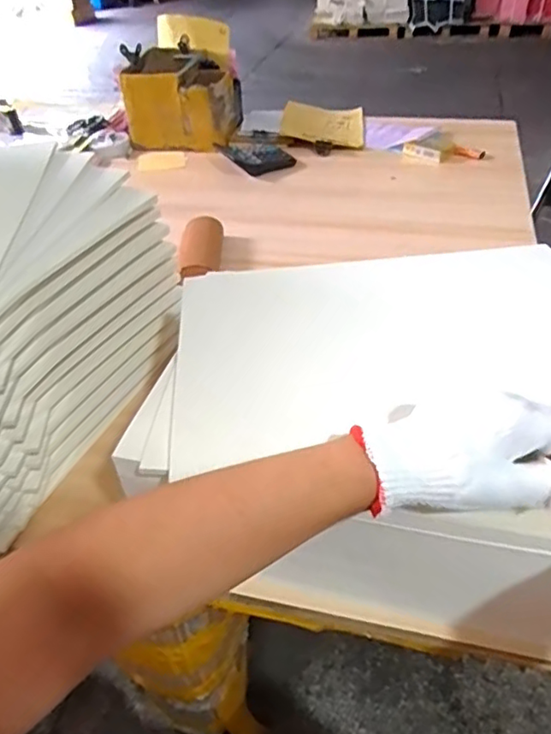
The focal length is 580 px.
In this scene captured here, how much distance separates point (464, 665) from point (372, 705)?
0.218m

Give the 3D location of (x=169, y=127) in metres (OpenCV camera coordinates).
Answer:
(-0.232, -0.524, 1.268)

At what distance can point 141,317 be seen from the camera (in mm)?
666

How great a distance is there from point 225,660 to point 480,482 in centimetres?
61.1

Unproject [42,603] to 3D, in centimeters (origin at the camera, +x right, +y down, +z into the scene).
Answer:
(-11.7, 11.9, 29.1)

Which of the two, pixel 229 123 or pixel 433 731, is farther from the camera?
pixel 229 123

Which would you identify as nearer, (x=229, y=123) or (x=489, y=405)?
(x=489, y=405)

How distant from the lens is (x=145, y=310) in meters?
0.670

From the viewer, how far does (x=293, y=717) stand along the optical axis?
1.171 meters

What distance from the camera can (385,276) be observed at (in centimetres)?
57.9

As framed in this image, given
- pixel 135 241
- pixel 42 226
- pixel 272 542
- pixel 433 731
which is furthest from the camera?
pixel 433 731

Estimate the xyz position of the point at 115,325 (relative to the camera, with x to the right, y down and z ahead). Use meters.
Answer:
(-0.173, -0.045, 0.627)

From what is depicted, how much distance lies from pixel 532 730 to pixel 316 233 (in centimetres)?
105.0

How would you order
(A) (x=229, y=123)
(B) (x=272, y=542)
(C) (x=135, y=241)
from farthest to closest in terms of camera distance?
(A) (x=229, y=123) > (C) (x=135, y=241) > (B) (x=272, y=542)

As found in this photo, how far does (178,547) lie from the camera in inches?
12.26

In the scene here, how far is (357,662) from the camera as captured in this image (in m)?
1.251

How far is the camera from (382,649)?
49.49 inches

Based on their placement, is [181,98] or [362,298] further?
[181,98]

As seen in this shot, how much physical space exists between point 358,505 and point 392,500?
0.020m

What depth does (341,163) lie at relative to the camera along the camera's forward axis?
119.0 cm

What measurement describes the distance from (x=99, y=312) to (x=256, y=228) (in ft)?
1.548

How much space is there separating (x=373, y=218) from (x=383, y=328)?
552 millimetres

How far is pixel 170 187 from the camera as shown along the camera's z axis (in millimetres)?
1109
